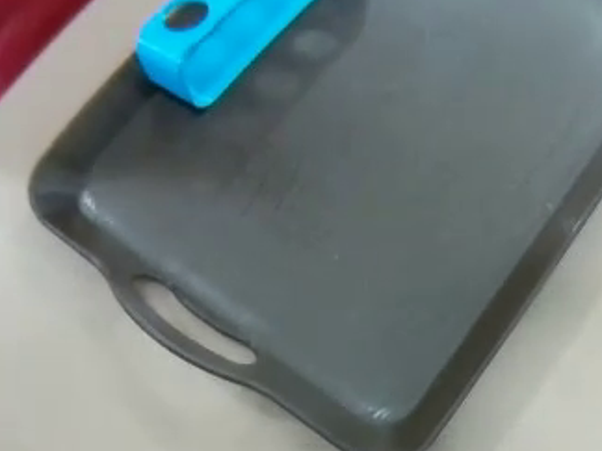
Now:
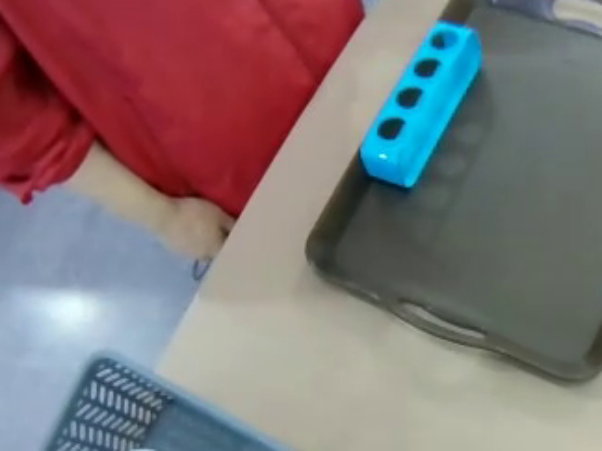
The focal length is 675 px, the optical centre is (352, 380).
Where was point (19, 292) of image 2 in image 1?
out of view
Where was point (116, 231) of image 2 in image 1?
out of view
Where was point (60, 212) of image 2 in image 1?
out of view
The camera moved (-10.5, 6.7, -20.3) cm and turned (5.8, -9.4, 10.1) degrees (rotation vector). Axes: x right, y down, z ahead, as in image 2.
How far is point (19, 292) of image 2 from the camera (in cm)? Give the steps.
Match in image 1: out of view, so can't triangulate
Depth by eye ≈ 192.7 cm
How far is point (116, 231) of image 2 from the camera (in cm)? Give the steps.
Match in image 1: out of view, so can't triangulate
Depth by eye ≈ 188.9 cm
